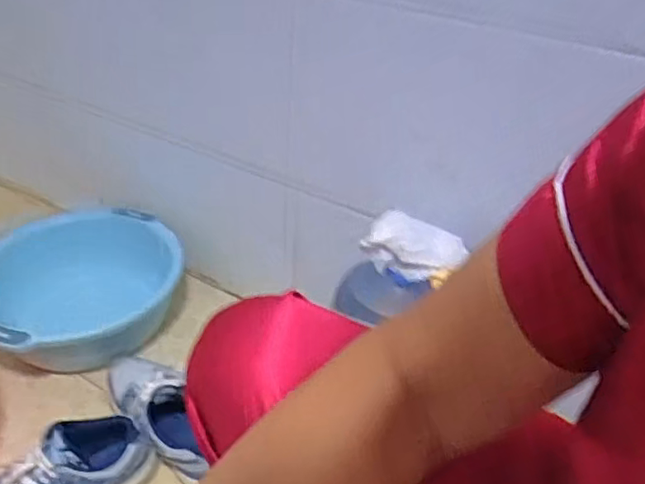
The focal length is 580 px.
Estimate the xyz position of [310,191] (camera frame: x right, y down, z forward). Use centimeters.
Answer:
(-1.8, -8.0, 91.2)

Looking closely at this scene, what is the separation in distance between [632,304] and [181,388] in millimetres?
728

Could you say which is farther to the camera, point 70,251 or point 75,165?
point 75,165

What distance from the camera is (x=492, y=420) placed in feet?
1.029

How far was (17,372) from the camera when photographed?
39.84 inches

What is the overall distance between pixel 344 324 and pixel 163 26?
0.667 meters

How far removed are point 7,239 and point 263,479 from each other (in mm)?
991

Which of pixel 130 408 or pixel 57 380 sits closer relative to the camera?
pixel 130 408

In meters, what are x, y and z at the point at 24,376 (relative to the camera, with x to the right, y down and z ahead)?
(-0.521, 0.235, 1.007)

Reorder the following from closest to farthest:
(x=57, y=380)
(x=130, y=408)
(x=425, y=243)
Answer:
(x=425, y=243) < (x=130, y=408) < (x=57, y=380)

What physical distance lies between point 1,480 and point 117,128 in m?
0.714

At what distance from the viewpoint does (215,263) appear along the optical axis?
49.88 inches

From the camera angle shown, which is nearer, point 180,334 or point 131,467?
point 131,467

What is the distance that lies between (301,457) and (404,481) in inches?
2.50

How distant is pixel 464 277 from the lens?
301 millimetres

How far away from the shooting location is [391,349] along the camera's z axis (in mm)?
305

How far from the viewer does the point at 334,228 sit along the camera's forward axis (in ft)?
2.988

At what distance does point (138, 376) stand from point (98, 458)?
0.135 m

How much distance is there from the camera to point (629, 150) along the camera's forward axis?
235 millimetres

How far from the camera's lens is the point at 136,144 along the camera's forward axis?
1.212 metres

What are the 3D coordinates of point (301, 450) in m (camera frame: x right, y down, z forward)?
(-0.011, 0.106, 0.293)

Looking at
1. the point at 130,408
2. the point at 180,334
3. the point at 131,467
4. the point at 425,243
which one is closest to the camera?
the point at 425,243

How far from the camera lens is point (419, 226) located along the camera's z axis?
712 mm
